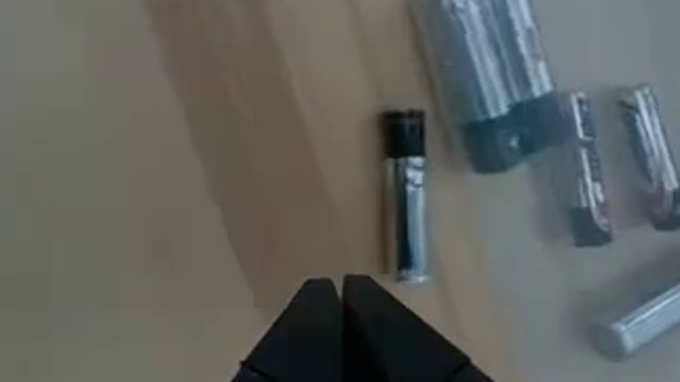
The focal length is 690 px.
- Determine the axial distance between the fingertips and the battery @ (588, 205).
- The battery @ (588, 205) is 0.081 meters ahead.
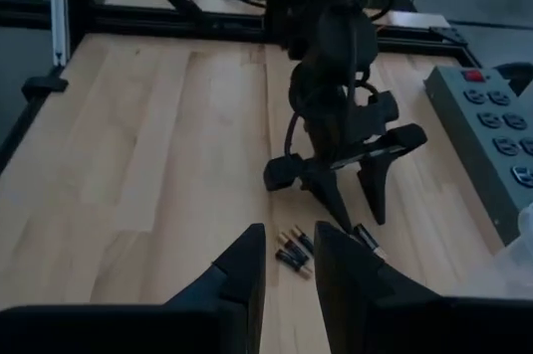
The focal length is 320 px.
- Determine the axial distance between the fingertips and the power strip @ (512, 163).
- The power strip @ (512, 163) is 0.295 meters ahead.
